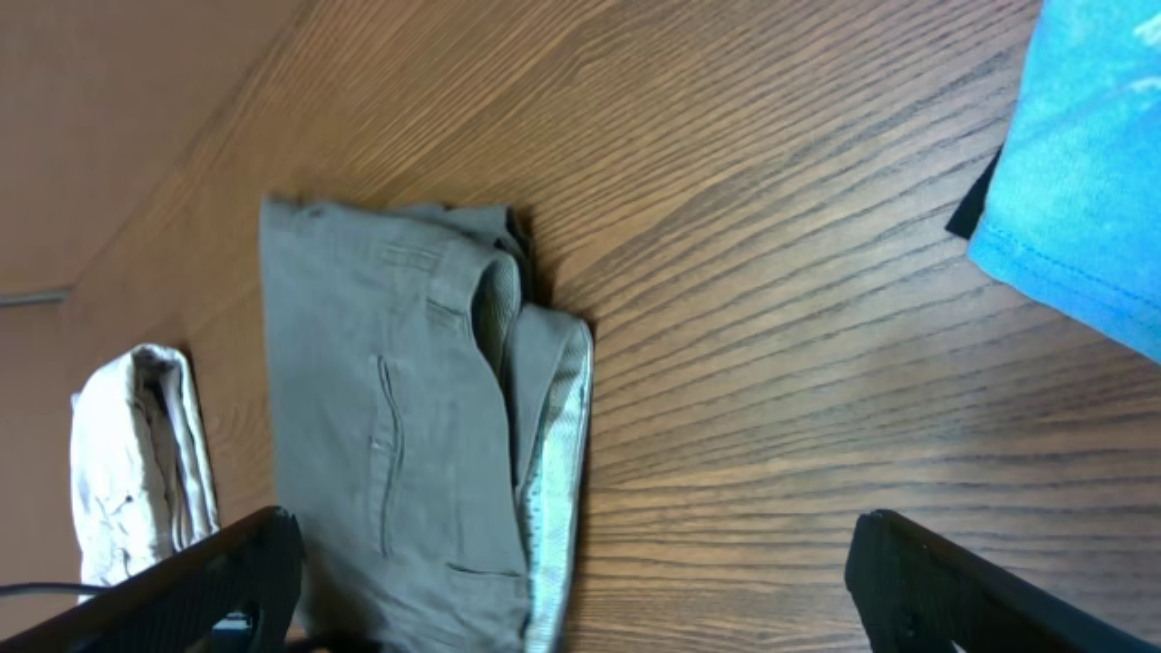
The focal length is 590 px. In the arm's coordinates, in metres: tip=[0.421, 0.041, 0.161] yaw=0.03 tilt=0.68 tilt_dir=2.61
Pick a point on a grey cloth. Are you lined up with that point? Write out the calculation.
Grey cloth: pixel (432, 374)
Going straight down, the gripper lands at: (819, 382)
Offset right in the image ≈ -0.193 m
Offset up in the image ≈ -0.012 m
Image right, in the arm's axes = (cos(yaw), sin(yaw)) = (cos(0.03), sin(0.03)) = (1.000, 0.030)
Image up, in the arm's axes = (-sin(yaw), cos(yaw)) = (-0.030, 1.000)
Move = offset right · image right + offset up · image up = -0.193 · (1.000, 0.030) + (-0.012) · (-0.030, 1.000) = (-0.193, -0.018) m
Target = tip + move = (0.421, 0.041) + (-0.193, -0.018) = (0.228, 0.023) m
Length of the move = √((-0.193)² + (-0.018)²) = 0.194 m
Lined up (within 0.02 m)? 0.194 ≥ 0.02, so no
